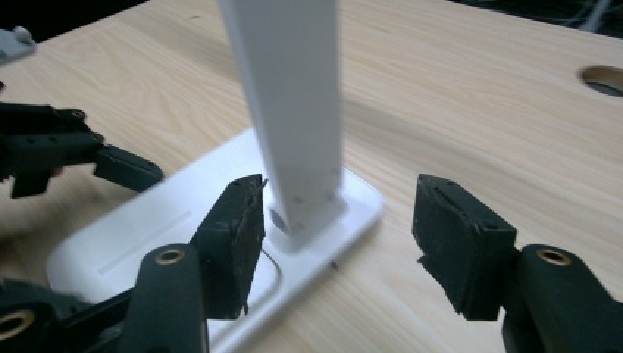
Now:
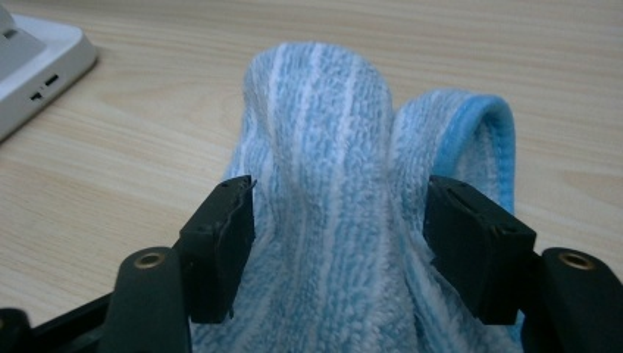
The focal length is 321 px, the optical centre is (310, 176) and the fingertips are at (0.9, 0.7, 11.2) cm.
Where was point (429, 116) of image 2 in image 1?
out of view
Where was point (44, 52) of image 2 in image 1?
[348, 215]
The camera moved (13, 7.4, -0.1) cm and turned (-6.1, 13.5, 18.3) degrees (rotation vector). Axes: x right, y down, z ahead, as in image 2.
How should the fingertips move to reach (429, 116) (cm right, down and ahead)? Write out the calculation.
Match in image 1: out of view, so can't triangulate
Depth ≈ 11.9 cm
Right of the camera = (x - centre x) · depth / focal length = (429 - 310) · 11.9 / 321 = 4.4 cm
Down from the camera = (y - centre y) · depth / focal length = (116 - 176) · 11.9 / 321 = -2.2 cm
Offset = (right, down, depth) - fingertips = (4.4, -2.2, 11.9) - (0.9, 0.7, 11.2) = (3.5, -2.9, 0.7) cm
Between the fingers? no
